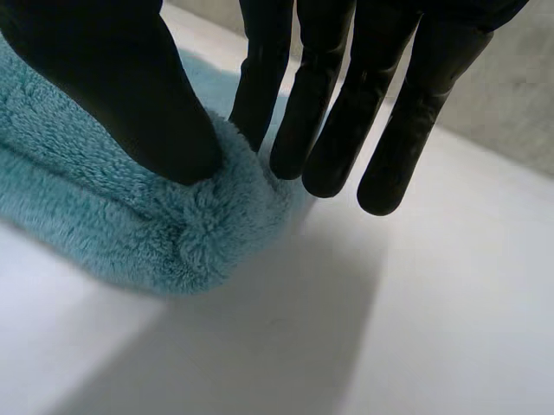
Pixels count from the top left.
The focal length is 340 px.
Input: delta depth point (186, 32) vs point (496, 71), in cm? Leave out the unit.
Output: 8.3
Input: Please tell me the depth of point (465, 150) as seen from the camera. Measure in cm. Leave out the unit.
Output: 52.3
Input: Looking at this photo, what's the depth of point (527, 72), in cm? Leave out the unit.
Output: 49.6
Input: Compute the norm of the vector from point (527, 72) to point (552, 190). Measure in cm. Leave out the unit.
Output: 18.0
Input: From point (552, 81), how far is point (186, 32), in cm? Leave out the unit.
Output: 57.8
Input: the depth at point (499, 95), in cm? Leave out the unit.
Output: 52.1
Input: how far is point (465, 150) from point (499, 95) in real life
Measure in cm. Leave out the unit.
Output: 9.8
